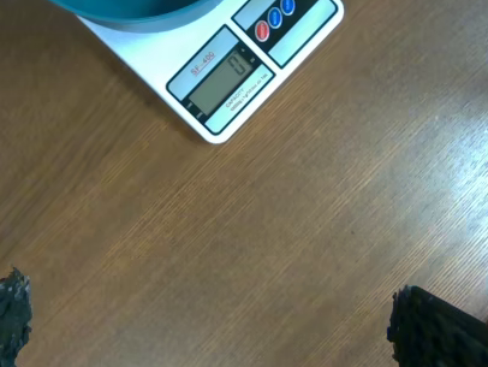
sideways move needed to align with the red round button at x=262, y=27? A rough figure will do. Right: 4cm.
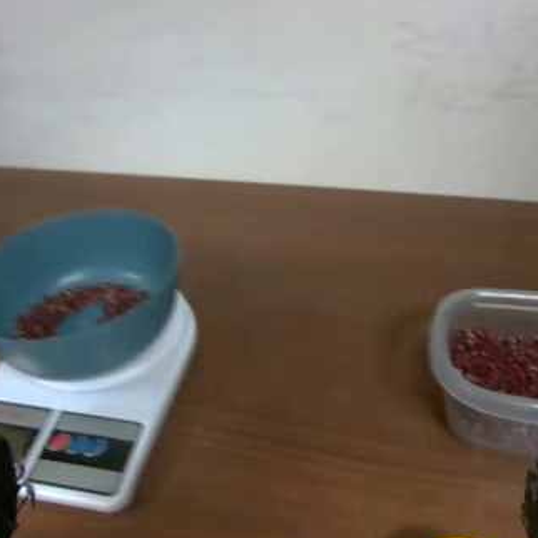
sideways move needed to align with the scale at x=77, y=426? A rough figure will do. Left: 15cm.
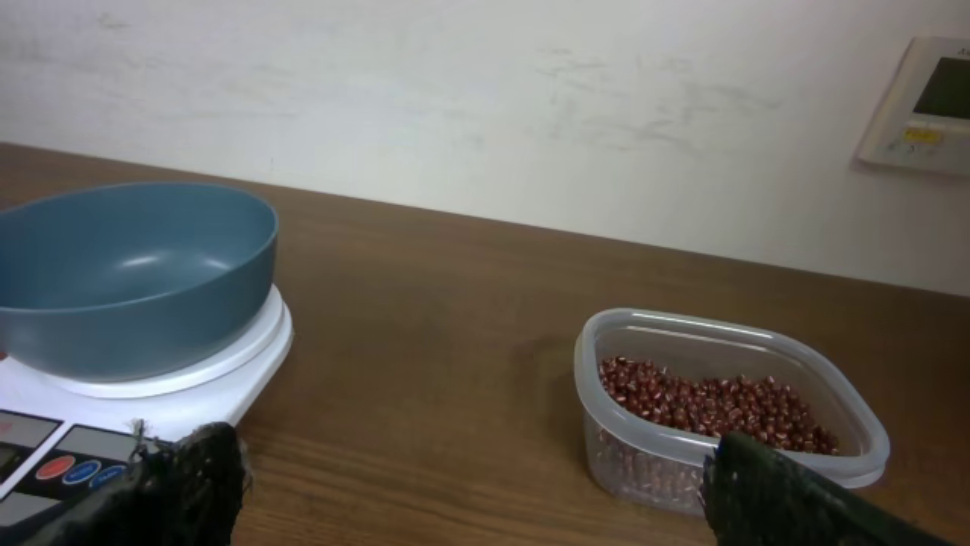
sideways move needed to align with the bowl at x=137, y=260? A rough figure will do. Left: 25cm.
